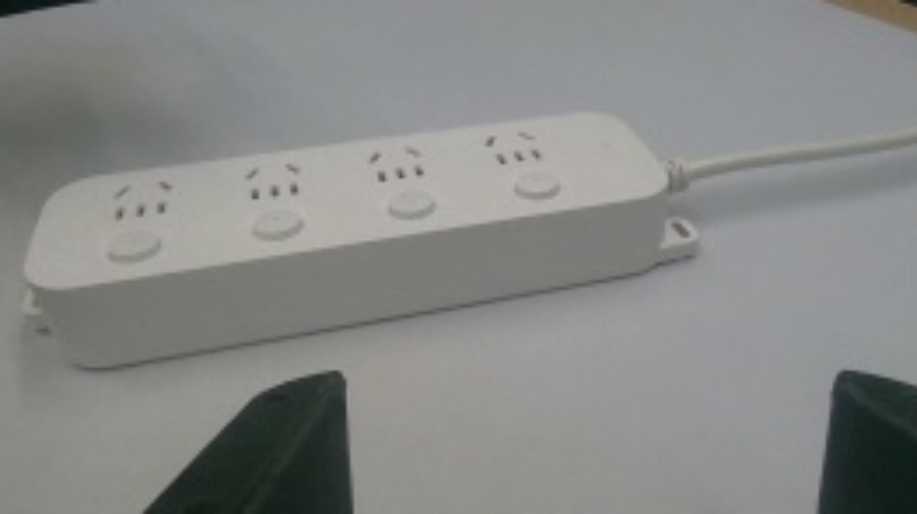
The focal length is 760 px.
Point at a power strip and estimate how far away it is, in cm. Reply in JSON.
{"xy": [204, 257], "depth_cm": 22.5}
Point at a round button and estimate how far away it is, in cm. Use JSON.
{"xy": [134, 243], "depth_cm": 22.8}
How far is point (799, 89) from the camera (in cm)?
38.7
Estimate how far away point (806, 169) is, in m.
0.325
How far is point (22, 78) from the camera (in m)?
0.398
